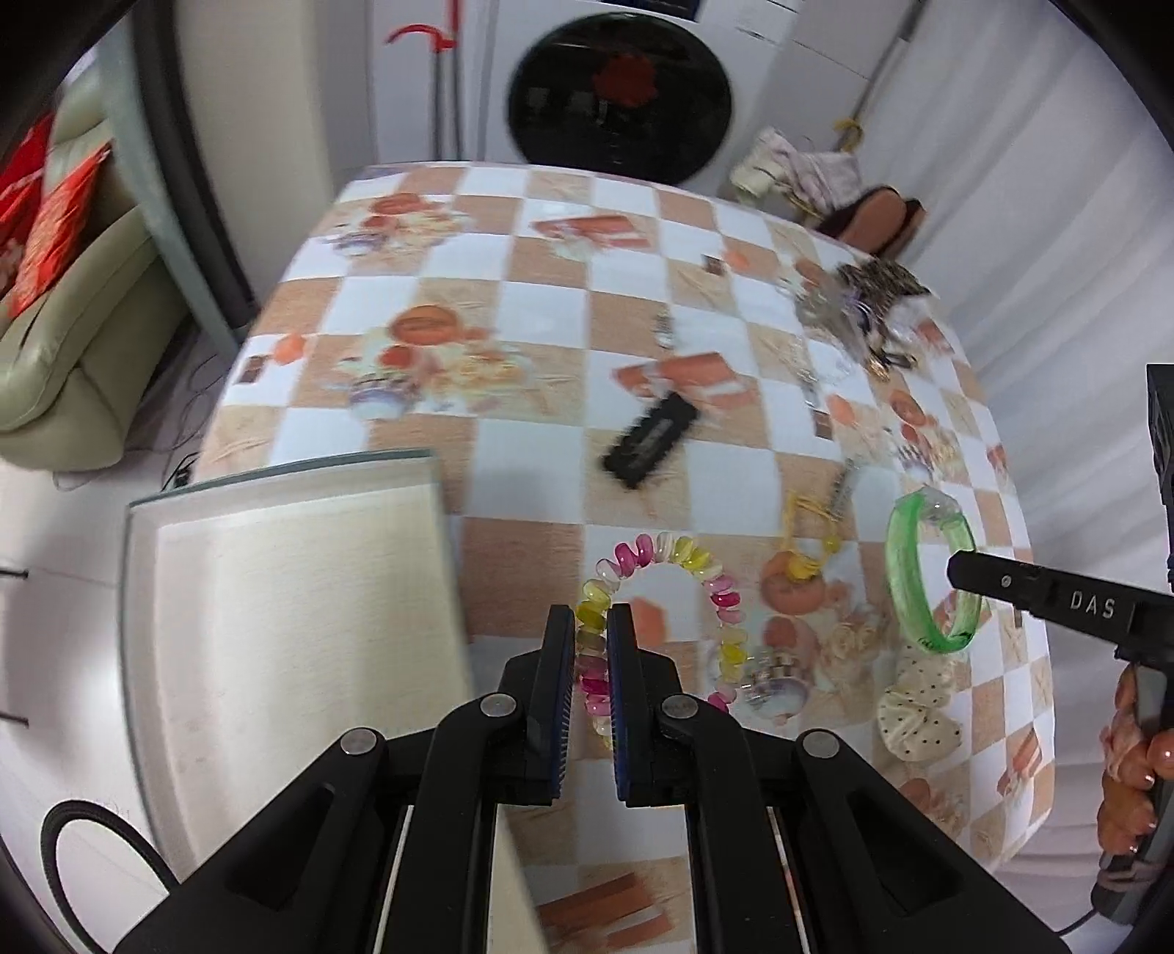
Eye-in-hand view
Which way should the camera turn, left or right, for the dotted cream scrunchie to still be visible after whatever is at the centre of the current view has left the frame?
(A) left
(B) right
(B)
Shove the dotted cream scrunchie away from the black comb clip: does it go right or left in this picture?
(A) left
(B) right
(B)
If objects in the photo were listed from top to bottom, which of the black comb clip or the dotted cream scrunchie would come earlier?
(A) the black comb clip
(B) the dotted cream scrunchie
(A)
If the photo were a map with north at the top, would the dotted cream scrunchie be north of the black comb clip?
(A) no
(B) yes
(A)
